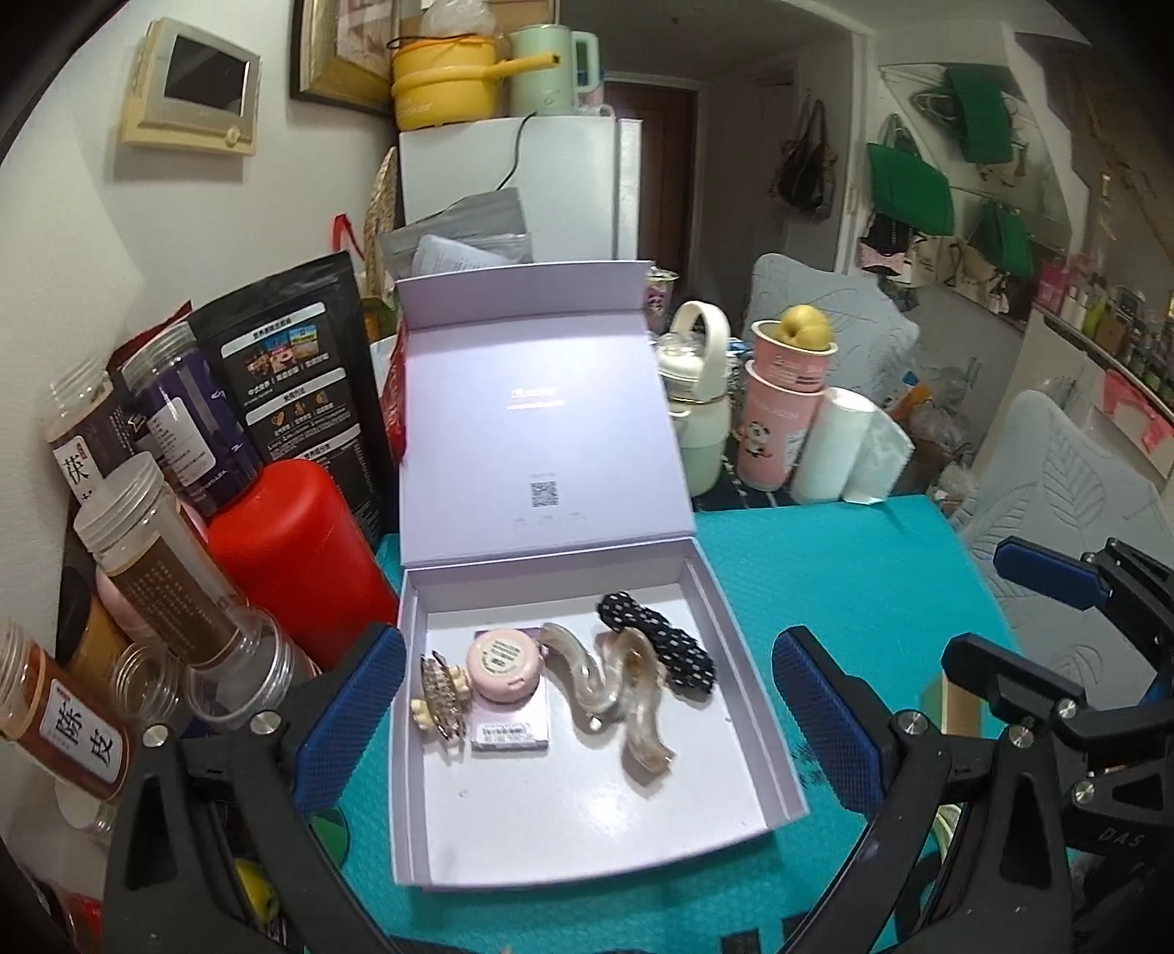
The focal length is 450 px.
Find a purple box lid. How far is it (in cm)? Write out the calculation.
Pixel: (540, 428)
Edges: (406, 424), (664, 394)
Size in pixels = sqrt((664 - 406)**2 + (424 - 394)**2) = 260 px
True size ~ 21.7 cm
Distance = focal length * true size / size in pixels = 450 * 21.7 / 260 = 37.6 cm
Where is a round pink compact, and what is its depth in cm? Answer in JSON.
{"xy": [503, 664], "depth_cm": 27.3}
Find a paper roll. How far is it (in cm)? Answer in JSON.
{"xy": [845, 412], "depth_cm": 38.3}
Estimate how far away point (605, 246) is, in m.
0.878
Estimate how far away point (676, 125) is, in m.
2.646
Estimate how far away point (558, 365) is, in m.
0.374
